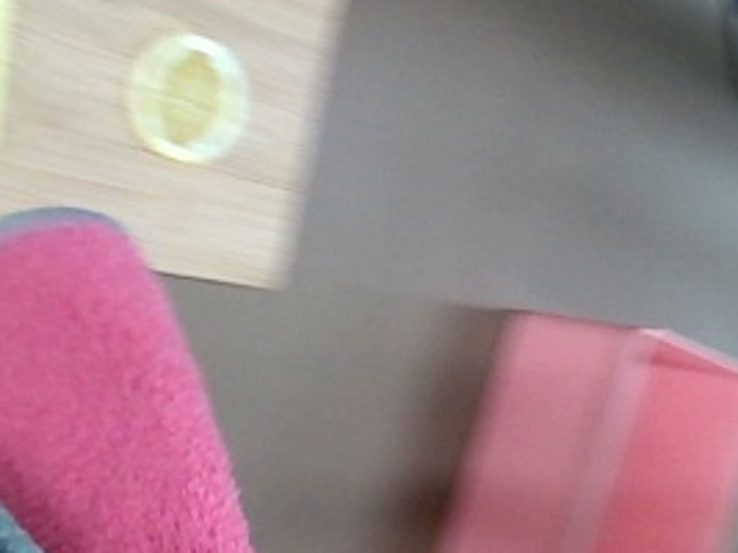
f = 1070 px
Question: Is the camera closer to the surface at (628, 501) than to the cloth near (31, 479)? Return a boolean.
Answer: False

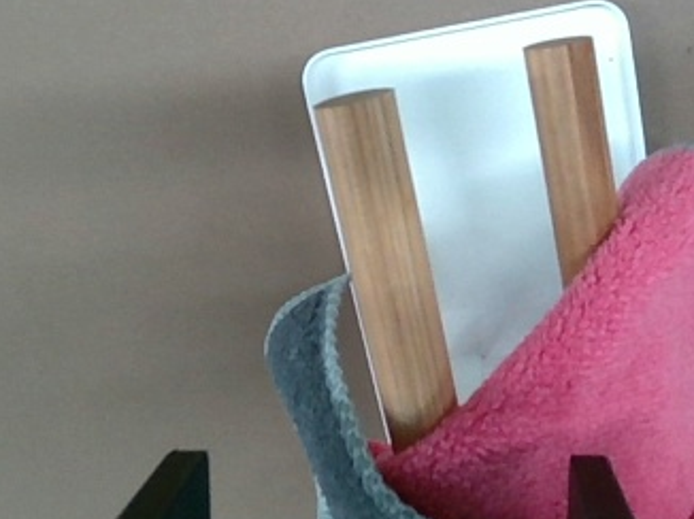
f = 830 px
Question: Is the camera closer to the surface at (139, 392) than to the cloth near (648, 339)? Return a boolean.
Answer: False

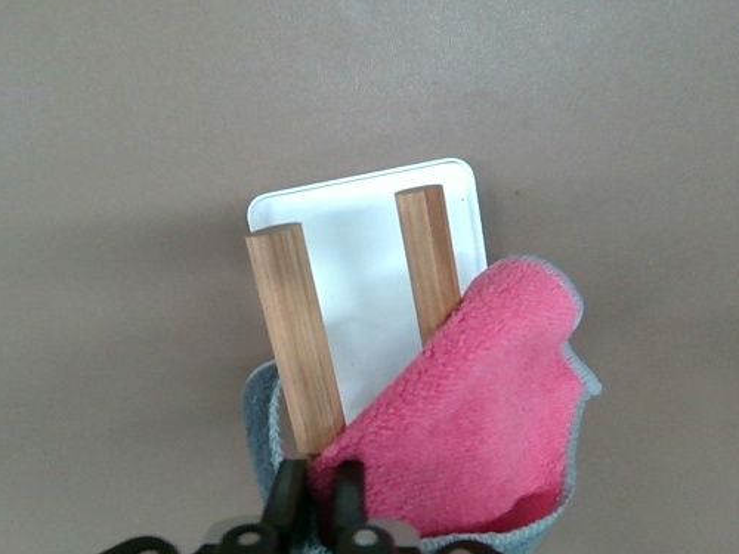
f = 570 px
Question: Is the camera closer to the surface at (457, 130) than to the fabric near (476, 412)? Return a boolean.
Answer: False

